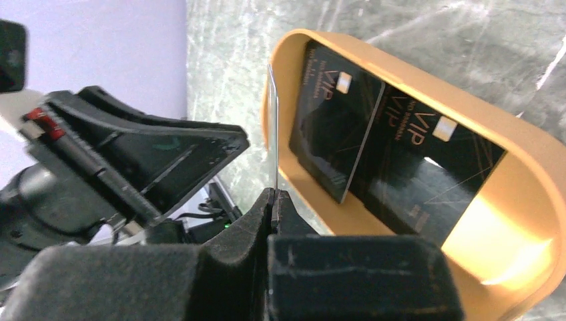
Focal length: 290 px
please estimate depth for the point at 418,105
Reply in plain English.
Looking through the camera, the point at 418,105 is about 15.5 cm away.

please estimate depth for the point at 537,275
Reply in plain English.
Looking through the camera, the point at 537,275 is about 12.0 cm away.

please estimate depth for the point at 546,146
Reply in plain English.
Looking through the camera, the point at 546,146 is about 10.3 cm away.

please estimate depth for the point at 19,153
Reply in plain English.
Looking through the camera, the point at 19,153 is about 47.6 cm away.

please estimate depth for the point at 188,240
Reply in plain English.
Looking through the camera, the point at 188,240 is about 40.7 cm away.

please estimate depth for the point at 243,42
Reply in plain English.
Looking through the camera, the point at 243,42 is about 33.2 cm away.

